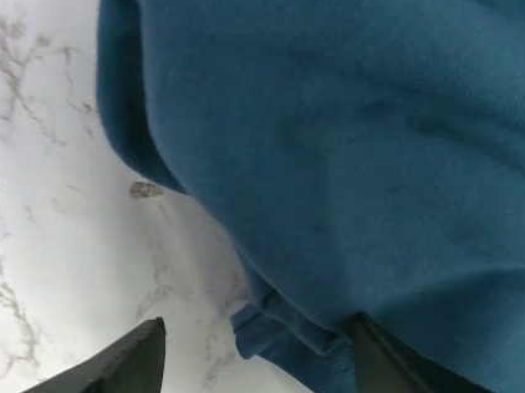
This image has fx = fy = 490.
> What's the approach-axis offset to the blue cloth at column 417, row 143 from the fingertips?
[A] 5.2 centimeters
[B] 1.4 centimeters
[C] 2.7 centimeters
B
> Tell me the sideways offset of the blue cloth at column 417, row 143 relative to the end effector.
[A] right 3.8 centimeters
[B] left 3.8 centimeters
A
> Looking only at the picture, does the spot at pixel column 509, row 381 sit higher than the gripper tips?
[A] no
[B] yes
A
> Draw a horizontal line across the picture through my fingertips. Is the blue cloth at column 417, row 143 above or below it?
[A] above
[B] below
A
